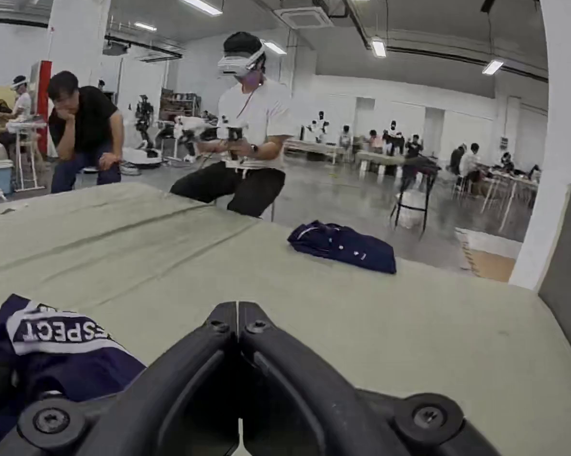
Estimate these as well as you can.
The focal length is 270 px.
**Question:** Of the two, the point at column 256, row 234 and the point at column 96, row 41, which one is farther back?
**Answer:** Of the point at column 256, row 234 and the point at column 96, row 41, the one farther from the camera is the point at column 96, row 41.

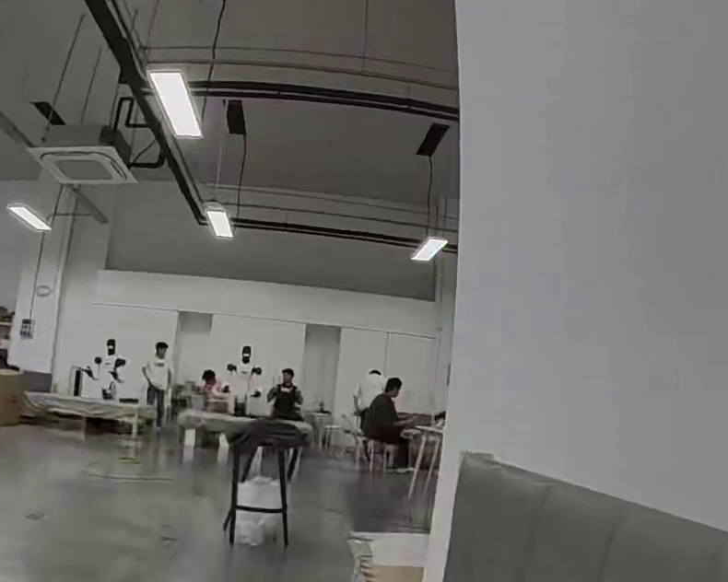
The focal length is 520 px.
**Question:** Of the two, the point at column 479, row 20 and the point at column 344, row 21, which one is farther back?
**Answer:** Of the point at column 479, row 20 and the point at column 344, row 21, the one farther from the camera is the point at column 344, row 21.

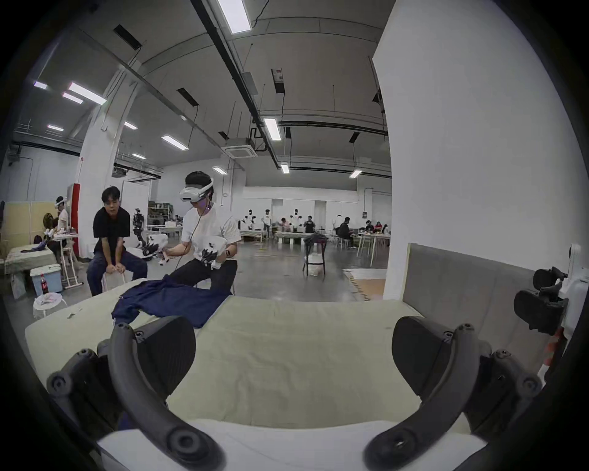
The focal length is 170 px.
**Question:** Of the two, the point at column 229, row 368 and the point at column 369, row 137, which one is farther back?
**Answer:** Of the point at column 229, row 368 and the point at column 369, row 137, the one farther from the camera is the point at column 369, row 137.

